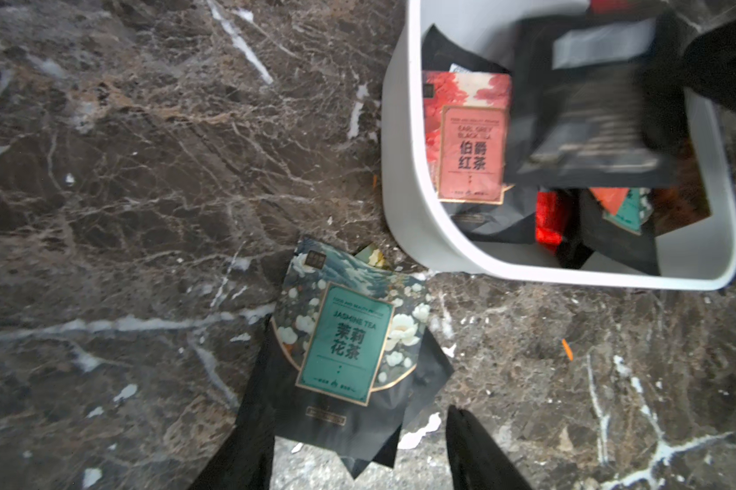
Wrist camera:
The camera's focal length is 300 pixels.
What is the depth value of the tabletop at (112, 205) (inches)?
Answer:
5.4 inches
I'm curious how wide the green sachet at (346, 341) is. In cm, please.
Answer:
7.7 centimeters
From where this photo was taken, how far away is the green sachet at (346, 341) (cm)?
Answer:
14.6 centimeters
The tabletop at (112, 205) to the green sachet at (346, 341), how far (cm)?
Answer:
12.5 centimeters
